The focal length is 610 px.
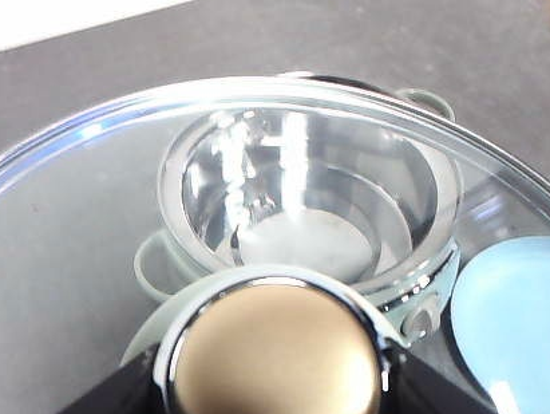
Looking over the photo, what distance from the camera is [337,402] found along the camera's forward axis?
101 millimetres

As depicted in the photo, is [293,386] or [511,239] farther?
[511,239]

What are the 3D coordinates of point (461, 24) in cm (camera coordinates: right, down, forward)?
(24.8, -24.2, 82.7)

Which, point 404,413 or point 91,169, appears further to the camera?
point 91,169

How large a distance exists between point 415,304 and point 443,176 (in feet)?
0.317

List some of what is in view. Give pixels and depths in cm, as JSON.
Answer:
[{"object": "lid", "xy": [38, 304], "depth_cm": 55.3}]

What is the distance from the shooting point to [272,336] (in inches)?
4.21

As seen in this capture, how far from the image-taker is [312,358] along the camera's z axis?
105mm

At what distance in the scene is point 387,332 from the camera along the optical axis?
0.387 ft

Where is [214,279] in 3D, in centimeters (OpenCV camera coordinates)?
(-1.2, 1.4, 11.7)

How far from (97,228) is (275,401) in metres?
0.535

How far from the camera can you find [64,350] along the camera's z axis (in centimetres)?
52.4

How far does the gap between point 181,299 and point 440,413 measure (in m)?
0.058

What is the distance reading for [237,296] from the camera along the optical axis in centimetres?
11.2

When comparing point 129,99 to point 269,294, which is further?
point 129,99

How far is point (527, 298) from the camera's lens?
545 millimetres

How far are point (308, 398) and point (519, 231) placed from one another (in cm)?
52.2

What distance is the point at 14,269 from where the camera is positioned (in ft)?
1.898
